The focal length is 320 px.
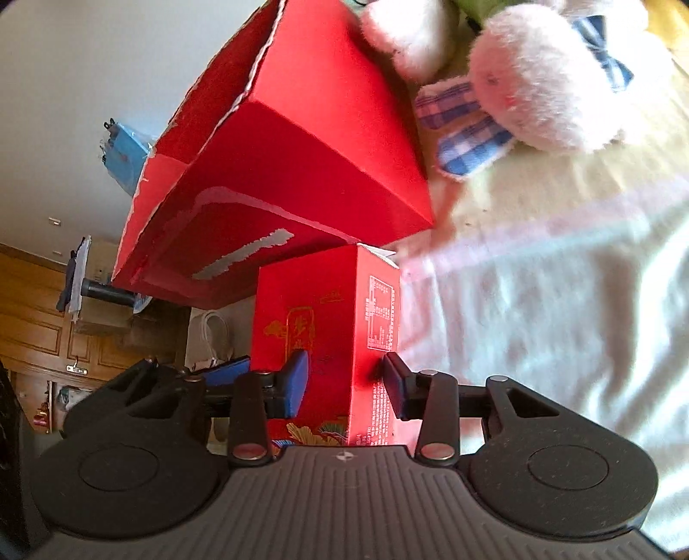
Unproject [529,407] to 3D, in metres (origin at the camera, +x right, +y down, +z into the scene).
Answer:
(0.049, 0.034, 0.071)

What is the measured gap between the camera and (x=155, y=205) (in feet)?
1.087

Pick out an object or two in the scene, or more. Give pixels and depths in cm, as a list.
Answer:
- pale cloth [538,323]: 13.0 cm

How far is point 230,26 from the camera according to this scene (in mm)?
509

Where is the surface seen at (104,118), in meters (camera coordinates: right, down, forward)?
(-0.752, -0.501, 0.685)

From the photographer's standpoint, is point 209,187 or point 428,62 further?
point 428,62

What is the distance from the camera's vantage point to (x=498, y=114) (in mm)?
132

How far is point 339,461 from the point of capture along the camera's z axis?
5.4 cm

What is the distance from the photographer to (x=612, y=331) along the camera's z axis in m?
0.104

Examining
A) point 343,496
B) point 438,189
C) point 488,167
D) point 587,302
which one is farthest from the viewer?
point 438,189

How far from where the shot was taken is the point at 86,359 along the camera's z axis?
1838 mm

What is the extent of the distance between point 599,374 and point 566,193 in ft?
0.294

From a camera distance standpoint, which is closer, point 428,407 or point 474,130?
point 428,407

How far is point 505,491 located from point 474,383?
4.37 inches

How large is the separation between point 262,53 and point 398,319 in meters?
0.148

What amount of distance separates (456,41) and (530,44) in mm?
134

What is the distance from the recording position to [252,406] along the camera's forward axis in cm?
7.4

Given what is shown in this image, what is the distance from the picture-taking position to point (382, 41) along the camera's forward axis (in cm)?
16.1
